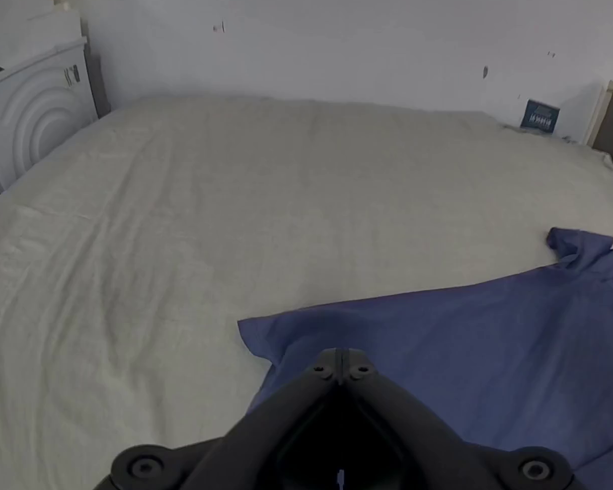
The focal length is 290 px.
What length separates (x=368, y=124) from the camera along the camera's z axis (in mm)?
694

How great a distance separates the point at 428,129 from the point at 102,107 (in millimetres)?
1408

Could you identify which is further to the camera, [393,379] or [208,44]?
[208,44]

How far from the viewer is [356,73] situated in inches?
34.05

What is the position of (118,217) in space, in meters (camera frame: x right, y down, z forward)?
(-0.318, -0.040, 0.415)

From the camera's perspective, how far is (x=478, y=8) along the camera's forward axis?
23.94 inches

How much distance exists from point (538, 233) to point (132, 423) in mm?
625

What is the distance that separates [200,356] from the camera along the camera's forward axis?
0.27 m

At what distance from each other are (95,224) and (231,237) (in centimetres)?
25.9

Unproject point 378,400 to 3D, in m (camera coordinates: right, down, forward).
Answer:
(0.019, 0.046, 0.073)

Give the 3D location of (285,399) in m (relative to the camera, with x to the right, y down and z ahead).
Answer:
(-0.007, 0.046, 0.077)

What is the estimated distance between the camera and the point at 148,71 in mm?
930

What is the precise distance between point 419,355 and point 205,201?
1.238ft

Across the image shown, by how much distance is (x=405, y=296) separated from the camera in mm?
313

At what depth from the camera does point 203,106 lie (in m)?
0.83

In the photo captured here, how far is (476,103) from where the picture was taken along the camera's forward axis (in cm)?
84.9

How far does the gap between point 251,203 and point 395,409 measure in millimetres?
398

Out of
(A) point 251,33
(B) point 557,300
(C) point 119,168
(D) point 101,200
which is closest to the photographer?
(B) point 557,300

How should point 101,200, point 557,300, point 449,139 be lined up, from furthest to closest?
point 449,139 > point 101,200 > point 557,300

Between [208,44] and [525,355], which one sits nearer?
[525,355]

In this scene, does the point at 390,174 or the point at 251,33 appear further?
the point at 251,33

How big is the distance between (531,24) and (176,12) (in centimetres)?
131.0

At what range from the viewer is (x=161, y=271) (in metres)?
0.34
